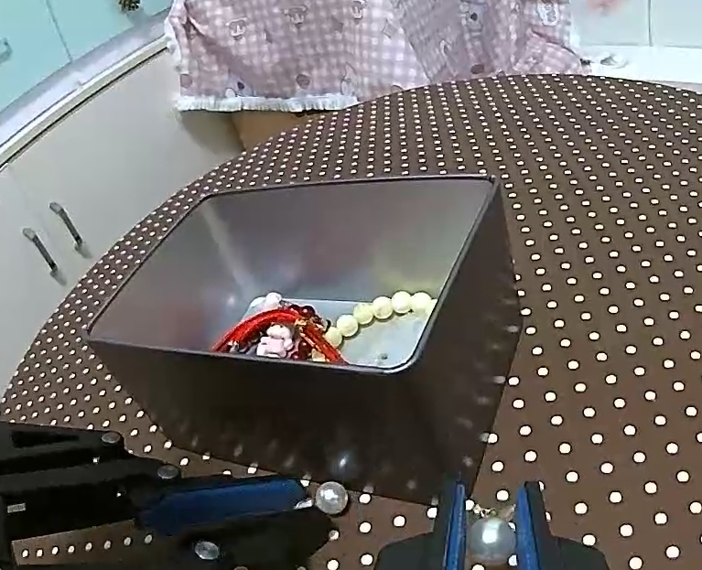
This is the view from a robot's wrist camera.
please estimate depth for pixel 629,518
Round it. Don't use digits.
six inches
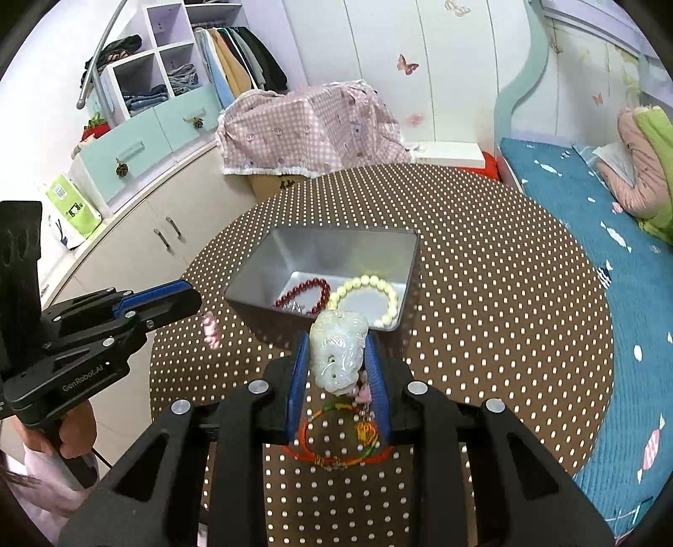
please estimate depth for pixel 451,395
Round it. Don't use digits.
seven inches
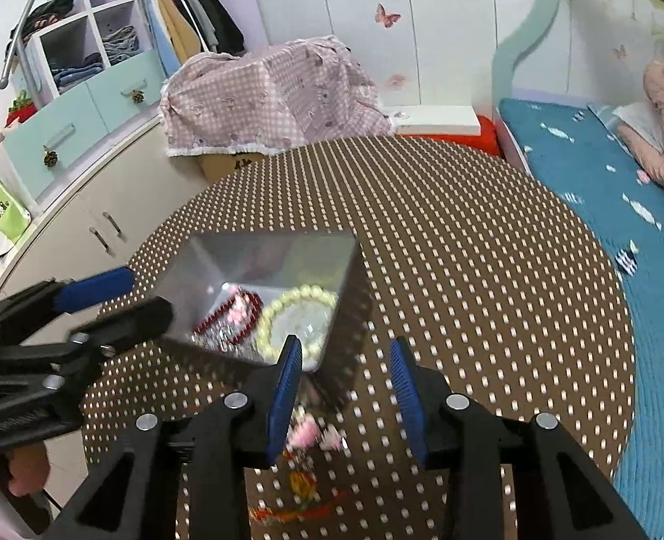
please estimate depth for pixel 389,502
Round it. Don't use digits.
five inches
